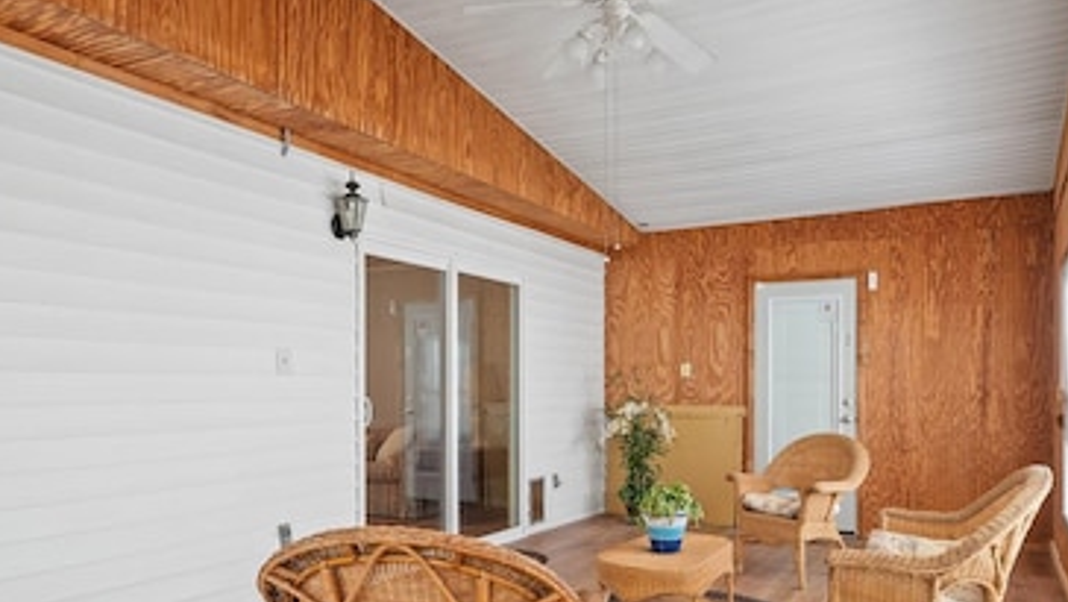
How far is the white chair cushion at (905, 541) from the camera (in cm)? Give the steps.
Endpoints: (868, 536), (946, 550)
True span: about 35.9 cm
Apparent span = sqrt((946 - 868)^2 + (550 - 536)^2) = 79 px
Focal length: about 790 px
Depth = focal length * true span / apparent span = 790 * 35.9 / 79 = 359.0 cm
